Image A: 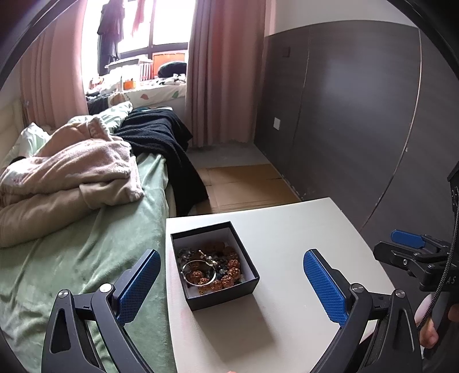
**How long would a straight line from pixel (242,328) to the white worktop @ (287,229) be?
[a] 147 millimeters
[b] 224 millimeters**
[b] 224 millimeters

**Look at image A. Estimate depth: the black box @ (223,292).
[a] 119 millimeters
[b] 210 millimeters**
[b] 210 millimeters

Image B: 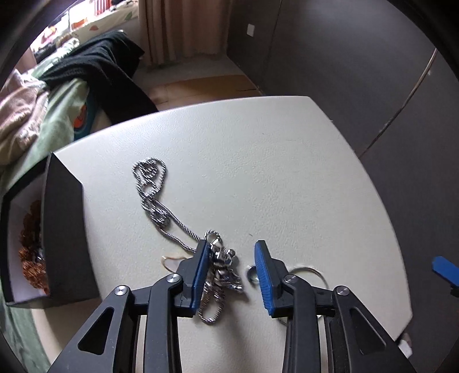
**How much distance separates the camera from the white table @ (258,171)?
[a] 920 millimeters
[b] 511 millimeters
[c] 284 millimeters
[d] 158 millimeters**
[d] 158 millimeters

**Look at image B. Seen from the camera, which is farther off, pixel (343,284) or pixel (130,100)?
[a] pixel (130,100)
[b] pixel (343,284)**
[a] pixel (130,100)

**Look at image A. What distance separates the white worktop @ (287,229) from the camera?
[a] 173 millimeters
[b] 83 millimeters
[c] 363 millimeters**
[c] 363 millimeters

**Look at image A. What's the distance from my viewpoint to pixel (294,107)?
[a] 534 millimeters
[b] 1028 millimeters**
[b] 1028 millimeters

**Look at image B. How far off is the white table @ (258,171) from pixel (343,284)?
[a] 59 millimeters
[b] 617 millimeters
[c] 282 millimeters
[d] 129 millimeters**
[d] 129 millimeters

